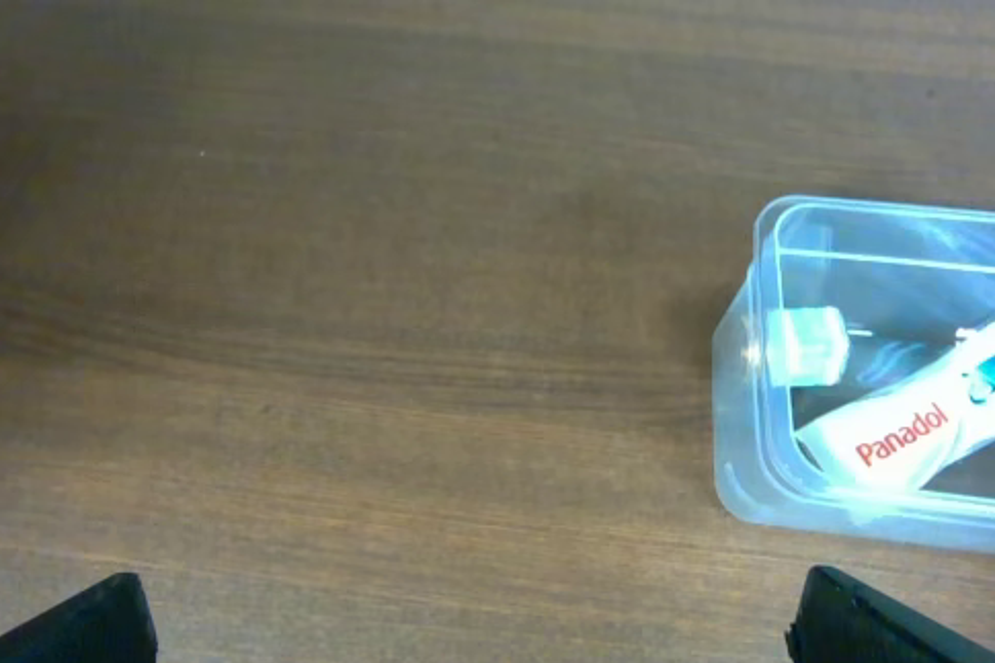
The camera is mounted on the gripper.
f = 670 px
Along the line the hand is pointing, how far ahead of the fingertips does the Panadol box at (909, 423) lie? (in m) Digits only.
0.199
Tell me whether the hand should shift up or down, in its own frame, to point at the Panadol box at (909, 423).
down
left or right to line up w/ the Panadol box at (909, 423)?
right
